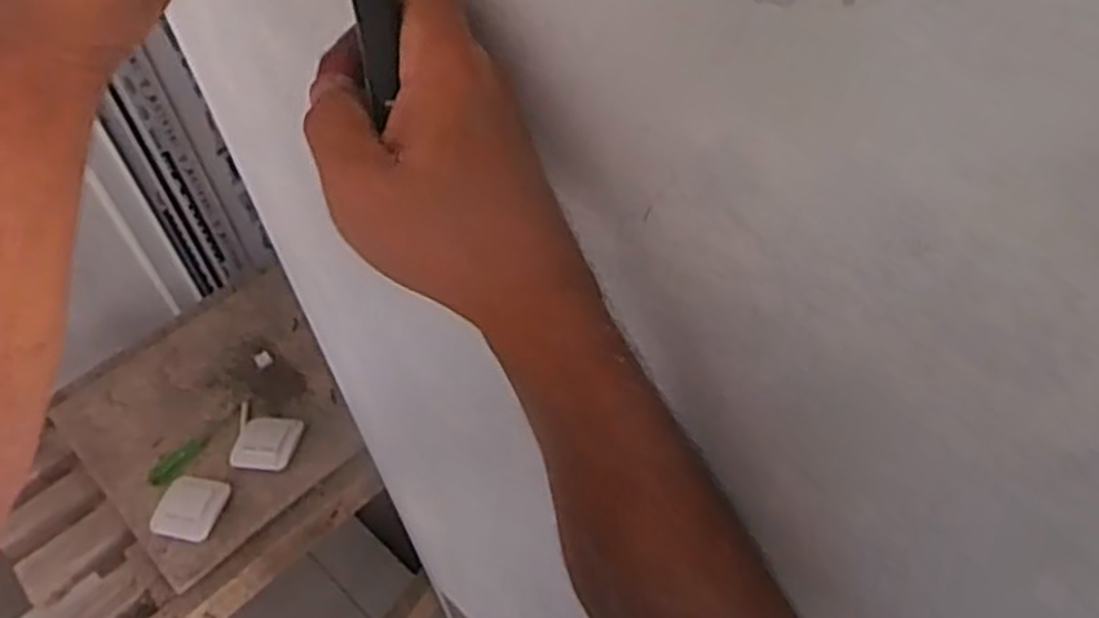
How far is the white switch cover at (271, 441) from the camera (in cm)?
113.4
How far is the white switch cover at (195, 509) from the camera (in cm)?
107.4
